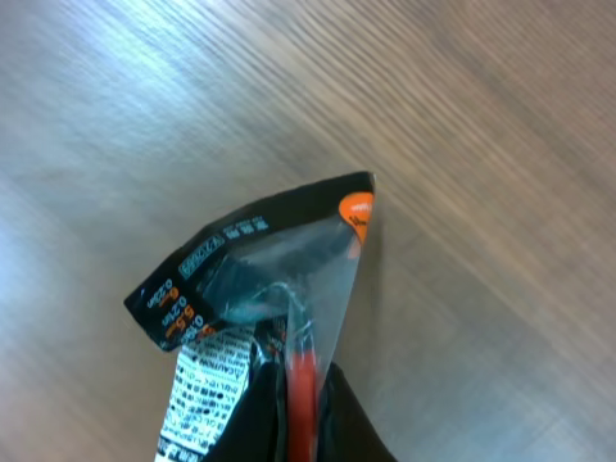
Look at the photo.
[INFO] pixel (41,223) depth (cm): 14.4
[INFO] camera-to-pixel (256,352) distance (cm): 9.9
[INFO] pixel (244,139) depth from viewpoint (cm): 14.6
[INFO] pixel (136,109) distance from lens (cm): 14.5
[INFO] sensor-to-pixel (612,82) distance (cm): 15.1
